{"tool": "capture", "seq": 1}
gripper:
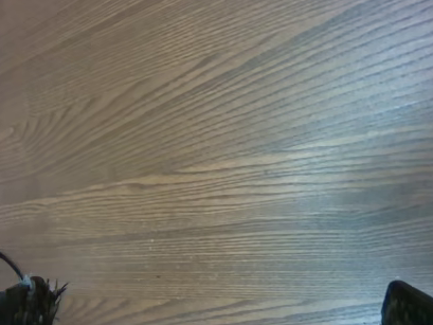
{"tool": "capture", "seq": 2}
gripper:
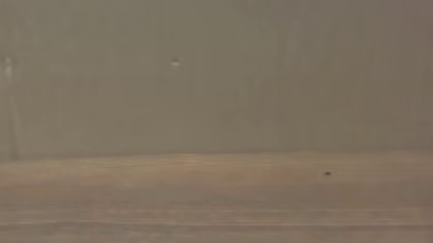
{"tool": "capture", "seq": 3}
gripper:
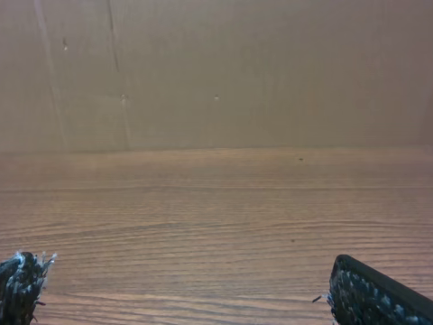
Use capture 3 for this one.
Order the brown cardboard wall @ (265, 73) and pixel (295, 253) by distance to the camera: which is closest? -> Pixel (295, 253).
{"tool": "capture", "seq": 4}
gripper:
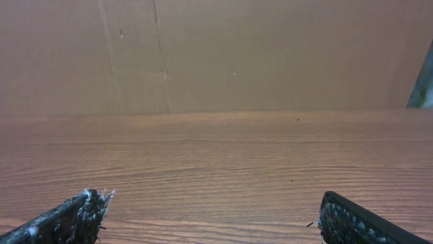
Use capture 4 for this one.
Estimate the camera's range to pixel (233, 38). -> 553 mm.
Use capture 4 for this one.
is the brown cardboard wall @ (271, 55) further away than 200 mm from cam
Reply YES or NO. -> YES.
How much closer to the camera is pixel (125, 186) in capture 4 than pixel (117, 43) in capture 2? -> 215 mm.
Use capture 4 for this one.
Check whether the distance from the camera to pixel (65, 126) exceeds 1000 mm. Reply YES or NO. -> NO.
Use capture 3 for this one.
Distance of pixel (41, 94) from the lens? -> 577 mm.
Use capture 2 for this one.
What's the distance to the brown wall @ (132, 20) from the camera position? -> 581 mm.
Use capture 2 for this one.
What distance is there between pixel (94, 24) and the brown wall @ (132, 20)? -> 41 mm.
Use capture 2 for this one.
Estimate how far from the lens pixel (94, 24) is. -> 577 mm.
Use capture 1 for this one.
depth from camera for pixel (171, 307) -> 443 mm.
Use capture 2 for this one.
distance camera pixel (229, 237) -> 463 mm.
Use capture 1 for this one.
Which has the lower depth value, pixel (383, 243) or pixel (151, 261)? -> Pixel (383, 243).
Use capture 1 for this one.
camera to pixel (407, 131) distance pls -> 309 mm.
